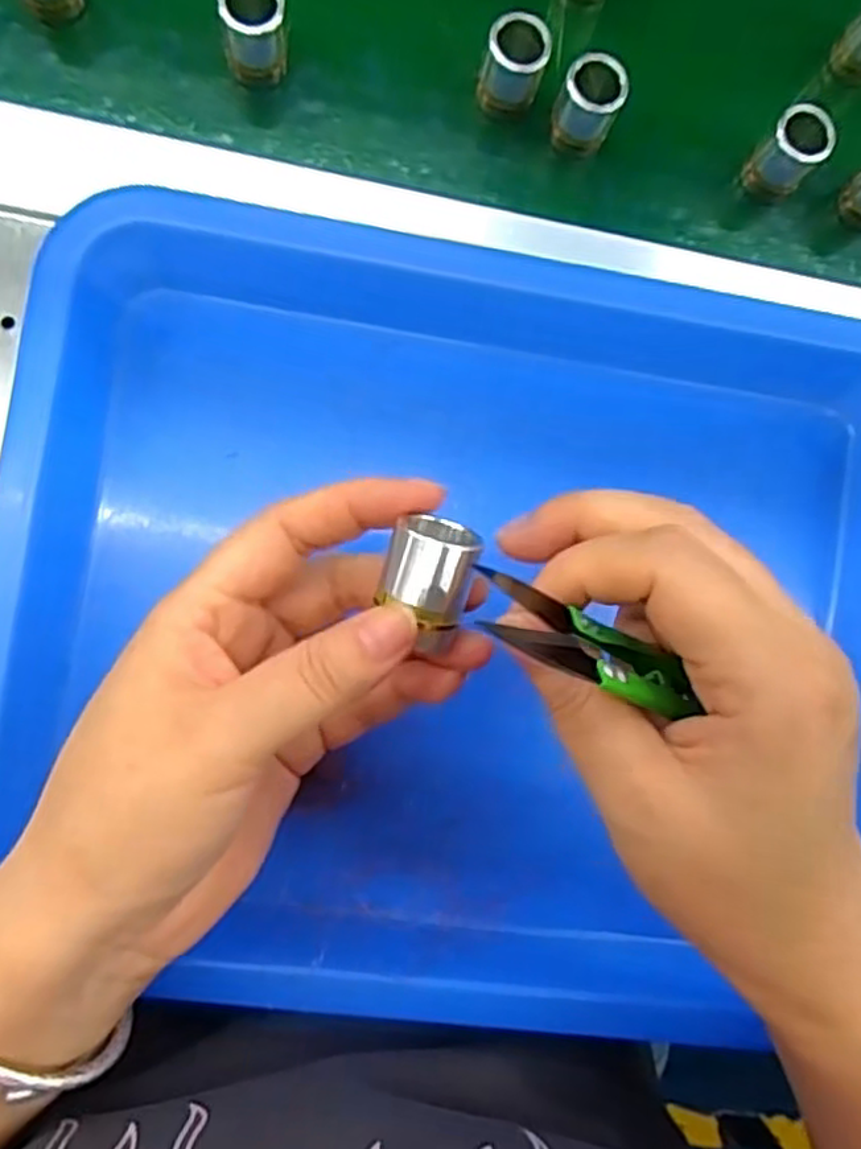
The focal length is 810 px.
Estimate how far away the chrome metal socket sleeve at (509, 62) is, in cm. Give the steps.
Endpoints: (527, 12), (501, 113)
True span ≈ 4.0 cm
Span in pixels = sqrt((527 - 501)^2 + (113 - 12)^2) = 104 px
Distance = focal length * true span / span in pixels = 810 * 4.0 / 104 = 31.2 cm
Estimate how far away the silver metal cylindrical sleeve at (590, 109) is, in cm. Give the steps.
Endpoints: (608, 54), (570, 151)
True span ≈ 4.0 cm
Span in pixels = sqrt((608 - 570)^2 + (151 - 54)^2) = 104 px
Distance = focal length * true span / span in pixels = 810 * 4.0 / 104 = 31.2 cm
